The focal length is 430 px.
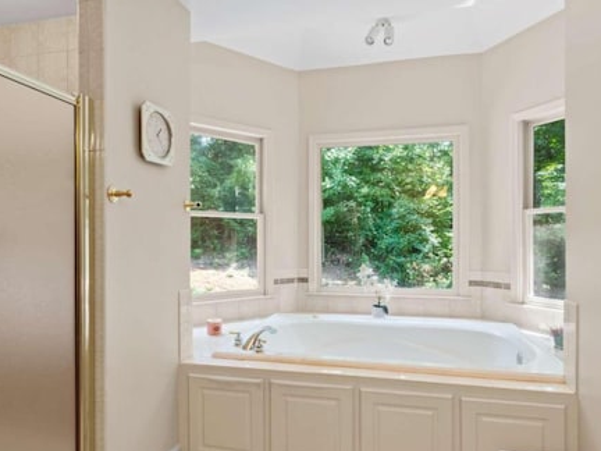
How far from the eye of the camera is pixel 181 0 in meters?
2.31

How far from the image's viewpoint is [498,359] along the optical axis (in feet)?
8.61

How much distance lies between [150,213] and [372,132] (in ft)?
6.72

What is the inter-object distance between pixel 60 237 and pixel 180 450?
128 centimetres

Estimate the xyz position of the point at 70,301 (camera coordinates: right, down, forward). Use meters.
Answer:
(-0.87, 0.29, 1.62)

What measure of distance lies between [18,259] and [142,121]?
2.57 ft

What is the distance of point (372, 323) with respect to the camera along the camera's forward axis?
10.1 feet

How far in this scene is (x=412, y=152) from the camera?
11.3 ft

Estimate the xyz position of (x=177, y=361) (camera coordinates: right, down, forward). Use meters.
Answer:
(-0.63, 0.70, 2.20)

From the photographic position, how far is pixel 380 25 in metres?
3.03

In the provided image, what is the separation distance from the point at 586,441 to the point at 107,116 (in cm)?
227

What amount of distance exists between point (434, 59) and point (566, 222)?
198cm

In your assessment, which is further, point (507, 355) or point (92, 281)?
point (507, 355)

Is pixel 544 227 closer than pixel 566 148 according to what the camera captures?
No

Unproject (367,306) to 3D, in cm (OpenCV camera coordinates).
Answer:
(54, 66, 342)

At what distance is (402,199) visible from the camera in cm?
348

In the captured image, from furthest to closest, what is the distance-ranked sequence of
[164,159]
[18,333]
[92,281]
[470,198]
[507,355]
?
1. [470,198]
2. [507,355]
3. [164,159]
4. [92,281]
5. [18,333]

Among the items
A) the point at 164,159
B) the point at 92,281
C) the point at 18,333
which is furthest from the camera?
the point at 164,159

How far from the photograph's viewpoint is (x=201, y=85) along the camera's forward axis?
10.3ft

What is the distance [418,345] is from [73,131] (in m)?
2.45

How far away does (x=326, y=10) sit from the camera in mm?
2469

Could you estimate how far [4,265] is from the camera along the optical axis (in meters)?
1.37

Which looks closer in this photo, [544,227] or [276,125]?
[544,227]
